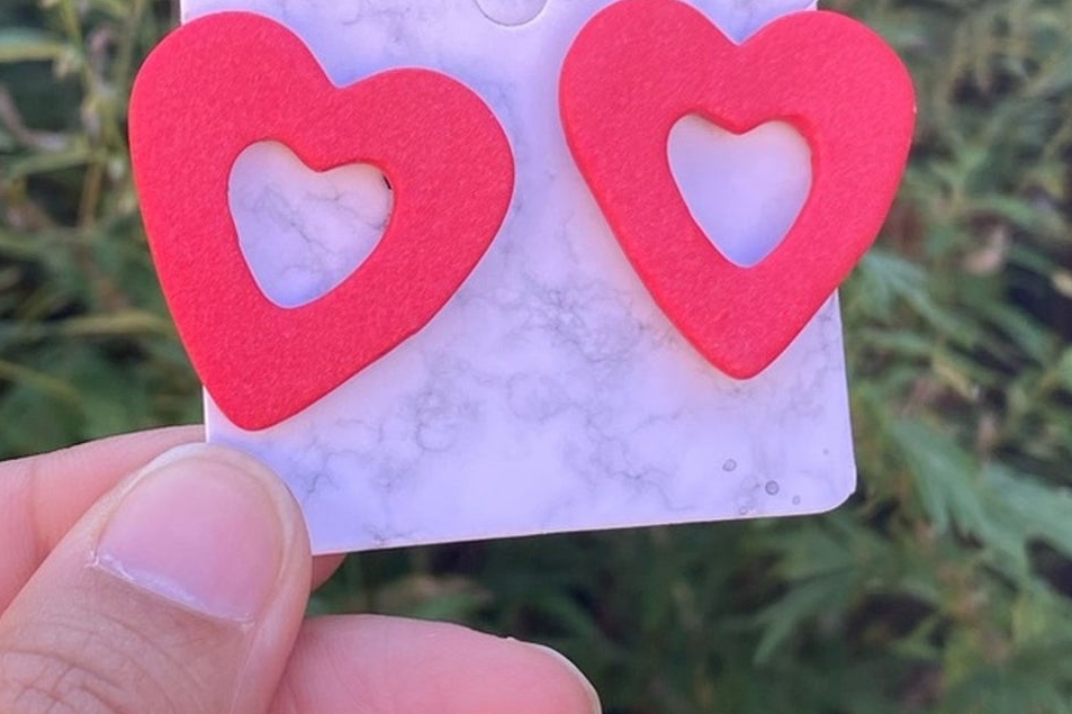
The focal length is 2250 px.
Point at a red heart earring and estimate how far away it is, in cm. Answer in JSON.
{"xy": [321, 130], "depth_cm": 17.3}
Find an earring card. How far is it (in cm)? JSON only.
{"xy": [550, 270], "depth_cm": 18.0}
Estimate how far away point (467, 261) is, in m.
0.175
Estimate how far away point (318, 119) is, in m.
0.173
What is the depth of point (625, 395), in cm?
18.0
